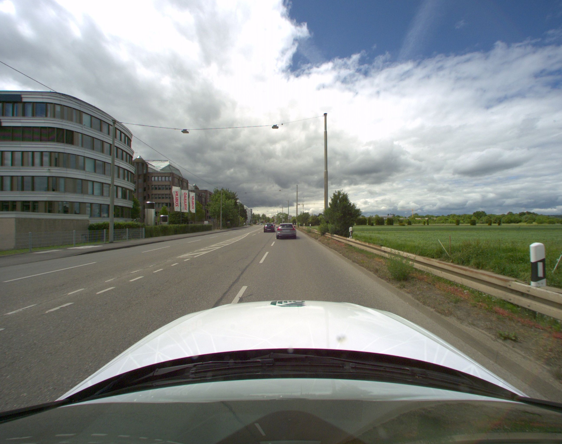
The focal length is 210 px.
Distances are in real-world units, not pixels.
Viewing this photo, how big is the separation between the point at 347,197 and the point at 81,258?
1510 centimetres

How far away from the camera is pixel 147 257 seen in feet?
33.8

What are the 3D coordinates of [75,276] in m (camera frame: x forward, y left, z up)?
(6.65, 6.62, -1.74)

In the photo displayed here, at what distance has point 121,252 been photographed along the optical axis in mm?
12797

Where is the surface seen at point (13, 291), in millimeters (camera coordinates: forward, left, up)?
(5132, 6632, -1712)

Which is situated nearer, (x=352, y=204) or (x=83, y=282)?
(x=83, y=282)

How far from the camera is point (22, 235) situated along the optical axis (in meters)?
16.1

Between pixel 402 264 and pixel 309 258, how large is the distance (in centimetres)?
446

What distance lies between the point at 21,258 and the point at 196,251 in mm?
8101

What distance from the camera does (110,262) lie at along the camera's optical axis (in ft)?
29.9

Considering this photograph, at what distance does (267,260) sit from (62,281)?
6.14 m

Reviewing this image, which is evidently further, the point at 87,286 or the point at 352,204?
the point at 352,204

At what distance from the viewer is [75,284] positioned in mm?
5570

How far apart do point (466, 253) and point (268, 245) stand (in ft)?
37.3

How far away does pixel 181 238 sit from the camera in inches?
953

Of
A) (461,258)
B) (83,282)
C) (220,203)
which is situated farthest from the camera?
(220,203)

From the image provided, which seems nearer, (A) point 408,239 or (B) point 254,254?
(B) point 254,254

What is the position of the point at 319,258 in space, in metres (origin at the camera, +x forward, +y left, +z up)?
(8.63, -1.42, -1.54)

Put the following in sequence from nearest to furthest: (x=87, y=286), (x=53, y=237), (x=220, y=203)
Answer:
1. (x=87, y=286)
2. (x=53, y=237)
3. (x=220, y=203)

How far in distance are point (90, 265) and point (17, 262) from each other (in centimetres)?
423

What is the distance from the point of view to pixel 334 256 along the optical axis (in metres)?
9.10

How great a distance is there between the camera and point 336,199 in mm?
13654

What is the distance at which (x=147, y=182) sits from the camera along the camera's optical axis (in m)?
71.3
